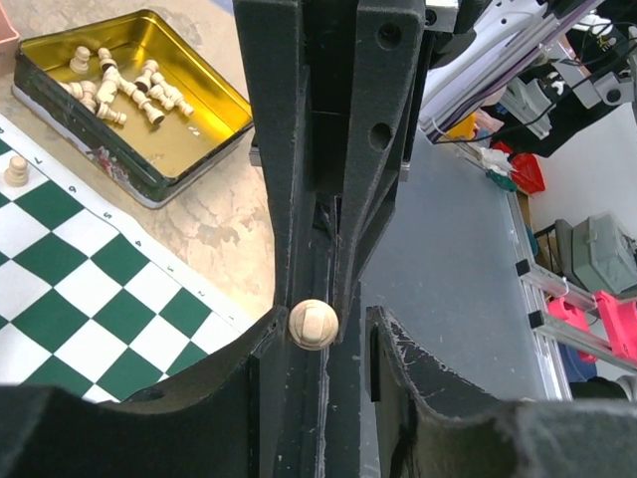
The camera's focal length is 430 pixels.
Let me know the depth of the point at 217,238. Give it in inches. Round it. about 18 in
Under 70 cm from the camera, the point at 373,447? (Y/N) Y
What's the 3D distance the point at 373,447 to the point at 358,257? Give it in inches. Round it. about 13 in
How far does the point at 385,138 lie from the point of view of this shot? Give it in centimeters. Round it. about 15 cm
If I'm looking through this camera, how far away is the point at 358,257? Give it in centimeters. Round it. about 18 cm
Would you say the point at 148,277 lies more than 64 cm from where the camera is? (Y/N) N
